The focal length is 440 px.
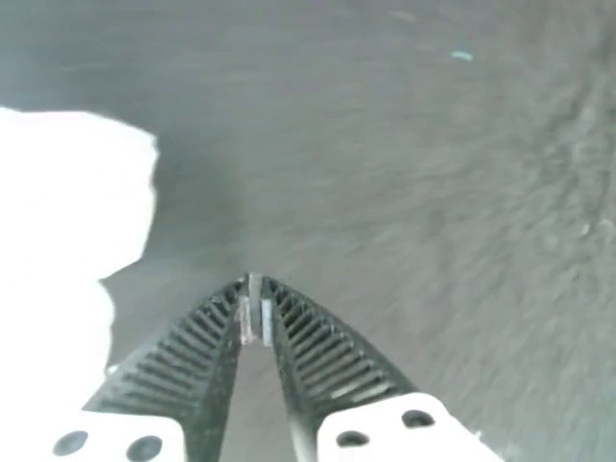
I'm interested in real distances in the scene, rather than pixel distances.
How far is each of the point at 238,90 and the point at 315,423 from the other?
11.7 cm

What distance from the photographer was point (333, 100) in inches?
6.88

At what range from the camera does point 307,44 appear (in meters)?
0.163

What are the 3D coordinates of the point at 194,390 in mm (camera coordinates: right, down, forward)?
(-20, 32, 86)

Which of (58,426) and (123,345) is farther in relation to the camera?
(123,345)

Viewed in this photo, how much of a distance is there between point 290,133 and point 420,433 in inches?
4.83

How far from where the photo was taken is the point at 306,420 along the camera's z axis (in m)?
0.082

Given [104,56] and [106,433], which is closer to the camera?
[106,433]

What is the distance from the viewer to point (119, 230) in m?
0.147

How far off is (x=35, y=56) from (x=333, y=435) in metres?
0.131

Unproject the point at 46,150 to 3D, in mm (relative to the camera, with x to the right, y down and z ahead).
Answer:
(-77, -23, 136)

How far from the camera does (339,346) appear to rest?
9.8cm

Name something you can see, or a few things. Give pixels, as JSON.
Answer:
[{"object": "white shirt", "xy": [58, 221]}]

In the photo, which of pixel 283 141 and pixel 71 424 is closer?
pixel 71 424

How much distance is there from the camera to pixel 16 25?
0.125m

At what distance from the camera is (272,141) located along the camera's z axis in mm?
169

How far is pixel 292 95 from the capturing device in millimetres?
167
